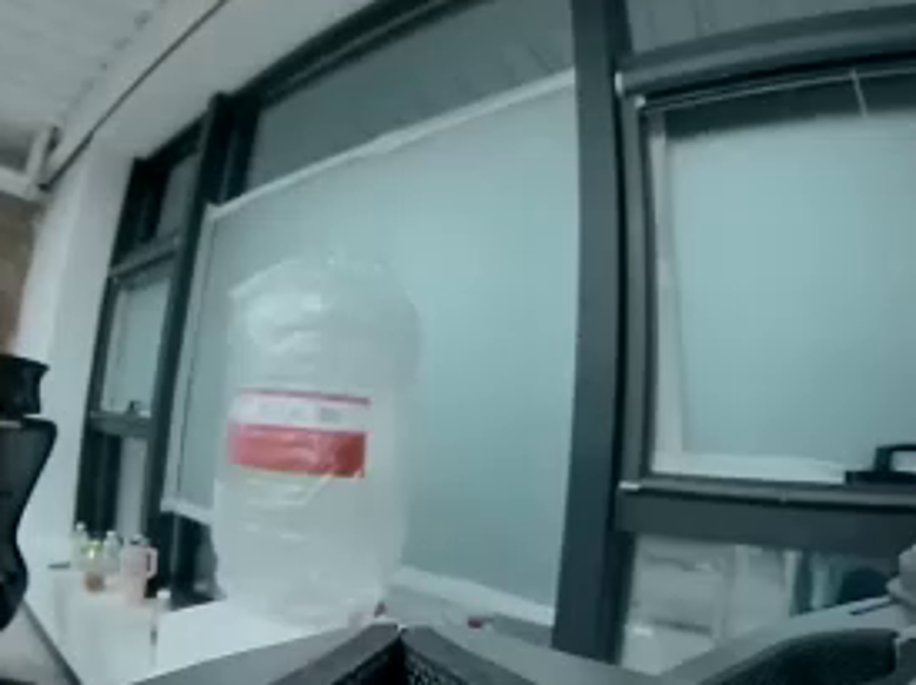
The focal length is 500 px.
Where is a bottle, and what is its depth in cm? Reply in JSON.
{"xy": [299, 482], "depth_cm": 59.1}
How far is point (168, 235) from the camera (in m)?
2.19
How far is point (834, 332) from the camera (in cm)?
67.5
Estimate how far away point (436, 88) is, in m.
1.41
